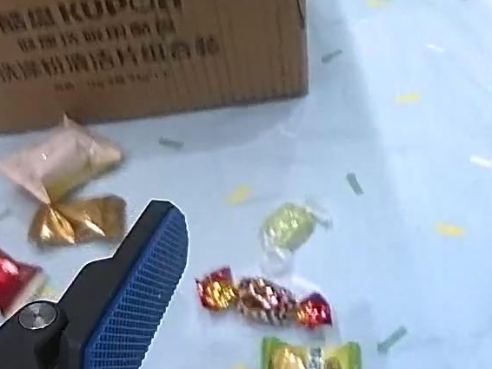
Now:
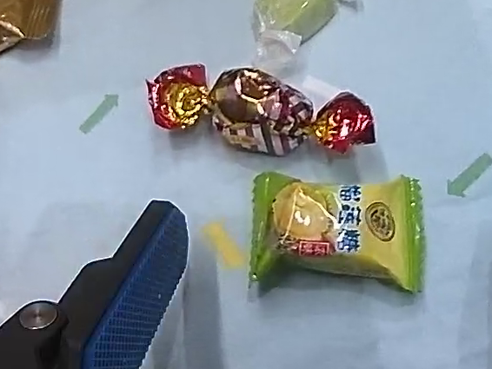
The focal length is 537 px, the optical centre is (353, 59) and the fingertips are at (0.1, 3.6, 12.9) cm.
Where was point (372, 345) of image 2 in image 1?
out of view
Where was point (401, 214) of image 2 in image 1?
[346, 364]
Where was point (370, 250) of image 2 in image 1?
out of view
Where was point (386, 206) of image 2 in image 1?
[337, 359]
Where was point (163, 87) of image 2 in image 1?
[206, 283]
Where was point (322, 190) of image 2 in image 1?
[300, 349]
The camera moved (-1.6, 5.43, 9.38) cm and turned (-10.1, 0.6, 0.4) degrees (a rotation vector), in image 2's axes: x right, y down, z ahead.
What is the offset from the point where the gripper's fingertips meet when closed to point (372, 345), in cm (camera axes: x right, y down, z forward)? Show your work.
In image 1: out of view, so can't triangulate
Depth ≈ 11.2 cm
Right of the camera ≈ 0.4 cm
Down from the camera ≈ 6.7 cm
From the fingertips = (right, down, depth) - fingertips = (0.4, 6.7, 11.2) - (0.1, 3.6, 12.9) = (0.3, 3.1, -1.7) cm
Between the fingers? no
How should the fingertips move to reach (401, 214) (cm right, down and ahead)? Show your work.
In image 1: (346, 364)
Lens distortion: large, but it mostly cancels out here
Without the rotation = (346, 364) rotated by (10.1, -0.6, -0.4) degrees = (343, 249)
Disparity in x = 343 - 401 = -58 px
Pixels from centre = 343 - 353 = -10 px
Depth = (focal length * move right - pixels from centre * move ahead) / disparity = (537 * (-1.6) - (-10) * 9.38) / (-58) = (-859.2 - (-93.8)) / (-58) = -765.4 / (-58) = 13.2 cm
Right of the camera = (x - centre x) * depth / focal length = (401 - 353) * 13.2 / 537 = 1.2 cm
Down from the camera = (y - centre y) * depth / focal length = (214 - 59) * 13.2 / 537 = 3.8 cm
From the fingertips = (right, down, depth) - fingertips = (1.2, 3.8, 13.2) - (0.1, 3.6, 12.9) = (1.1, 0.2, 0.3) cm
Between the fingers? yes
